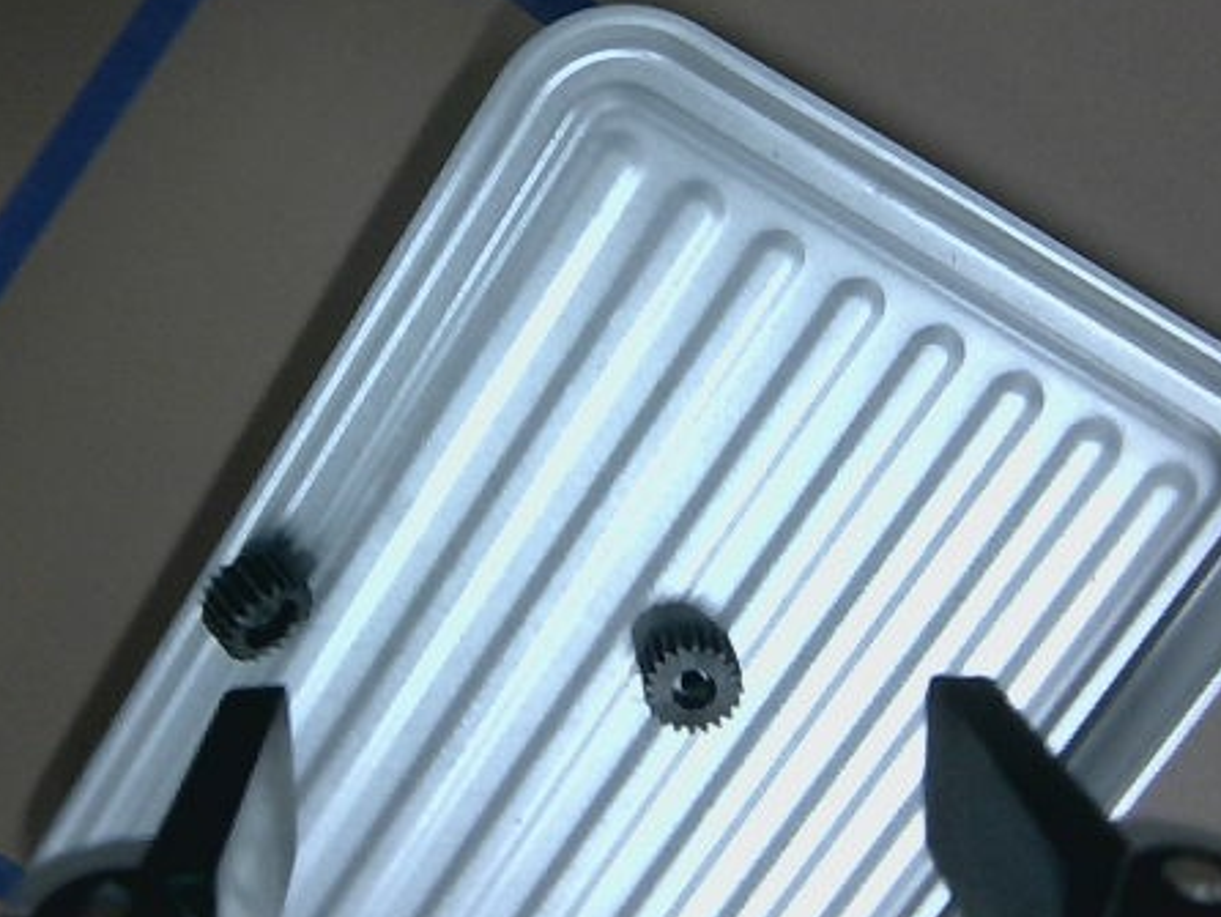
Looking through the camera, the small black toothed bearing gear @ <258, 598> is about 26.5 cm away.
The distance between the lens and the ribbed silver metal tray is 27.2 cm.
For the small black toothed bearing gear @ <258, 598>, the width is 2.5 cm.
